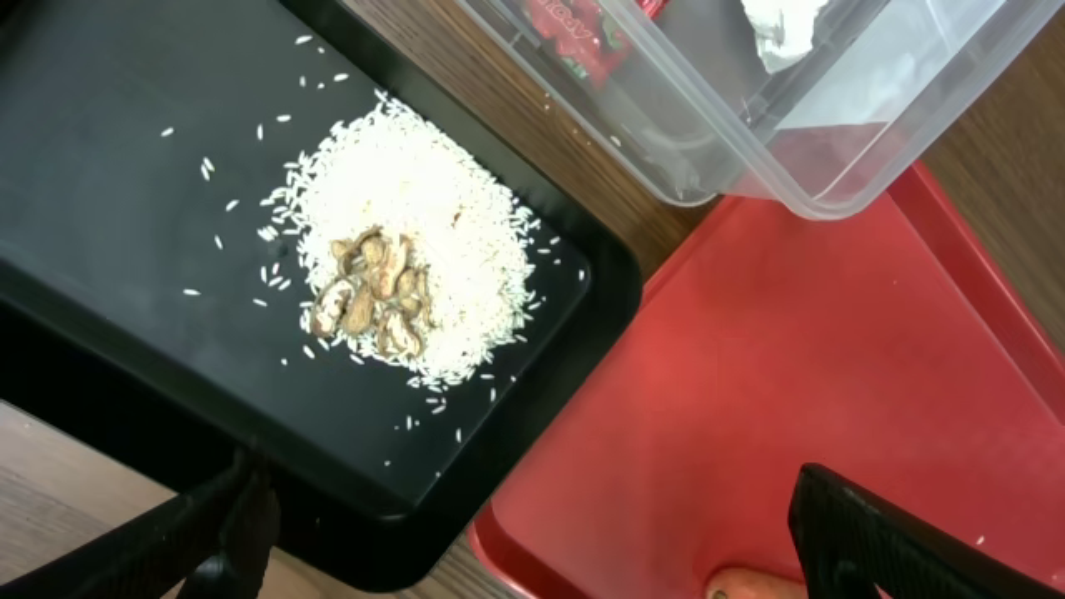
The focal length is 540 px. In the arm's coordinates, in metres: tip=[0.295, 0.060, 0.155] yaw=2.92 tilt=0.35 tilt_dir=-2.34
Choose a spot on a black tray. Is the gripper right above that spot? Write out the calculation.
Black tray: at (123, 69)
Where the gripper would land: (467, 320)
Error right in the picture ≈ -0.135 m
Error up in the picture ≈ 0.104 m
Picture right, in the arm's axes = (cos(yaw), sin(yaw)) = (cos(2.92), sin(2.92)) = (-0.976, 0.220)
Picture up, in the arm's axes = (-sin(yaw), cos(yaw)) = (-0.220, -0.976)
Move = error right × picture right + error up × picture up = -0.135 × (-0.976, 0.220) + 0.104 × (-0.220, -0.976) = (0.109, -0.131) m
New position = tip + move = (0.295, 0.060) + (0.109, -0.131) = (0.404, -0.071) m
Length of the move = √(0.109² + (-0.131)²) = 0.170 m
Lined up (within 0.02 m)? 0.170 ≥ 0.02, so no
